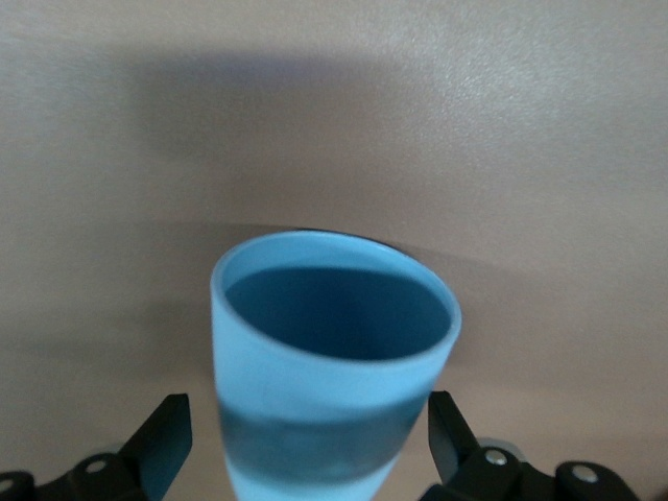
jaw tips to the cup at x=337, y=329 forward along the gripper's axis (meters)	0.009
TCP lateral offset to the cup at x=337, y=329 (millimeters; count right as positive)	+11
